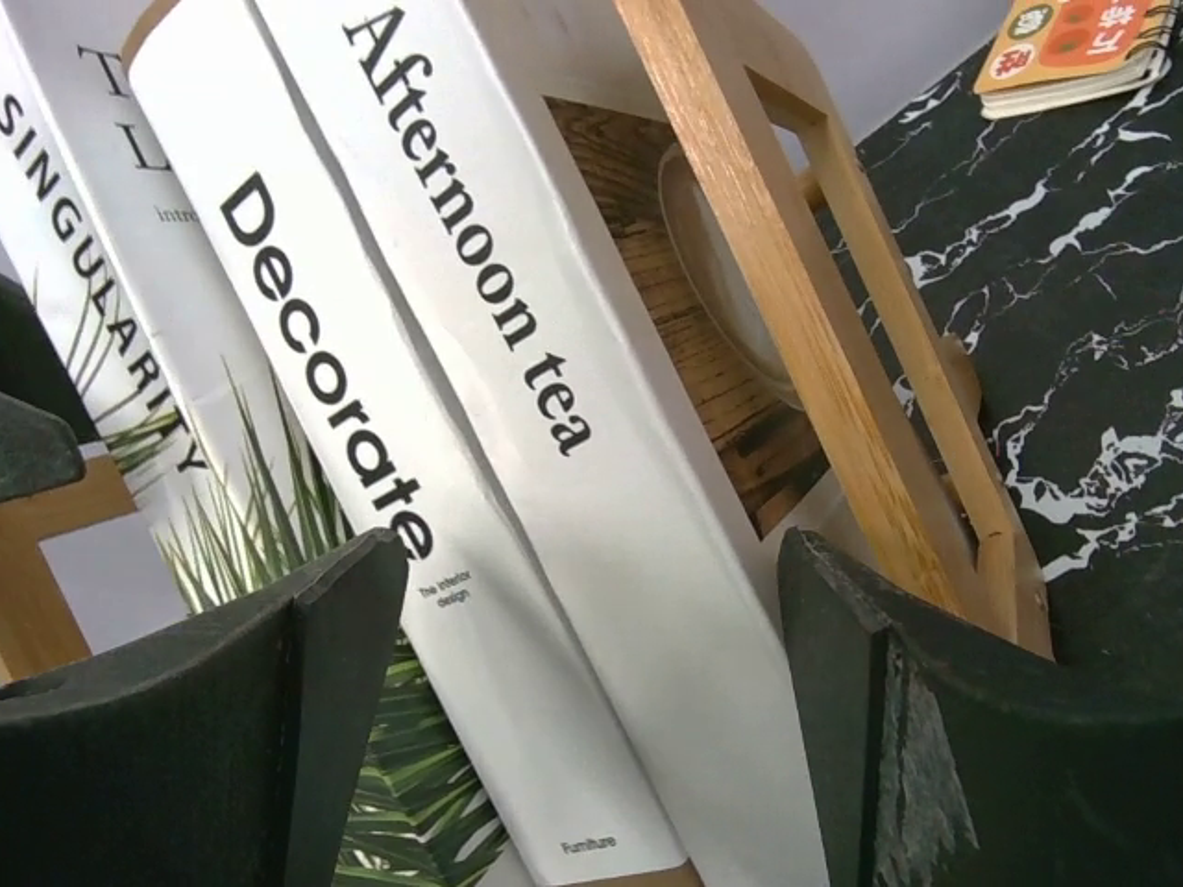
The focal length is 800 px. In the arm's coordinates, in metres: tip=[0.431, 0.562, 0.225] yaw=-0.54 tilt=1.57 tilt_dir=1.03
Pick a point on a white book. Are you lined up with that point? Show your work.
White book: pixel (383, 420)
Where the gripper would land, going straight down: (600, 556)
Error right in the picture ~ -0.031 m
Error up in the picture ~ 0.028 m
Picture right, in the arm's axes = (cos(yaw), sin(yaw)) = (cos(-0.54), sin(-0.54)) = (0.858, -0.514)
Picture up, in the arm's axes = (-sin(yaw), cos(yaw)) = (0.514, 0.858)
Move = error right * picture right + error up * picture up = -0.031 * (0.858, -0.514) + 0.028 * (0.514, 0.858) = (-0.012, 0.040) m
New position = tip + move = (0.431, 0.562) + (-0.012, 0.040) = (0.419, 0.602) m
Length of the move = sqrt((-0.012)**2 + 0.040**2) = 0.042 m
Lined up (within 0.02 m)? 0.042 >= 0.02, so no
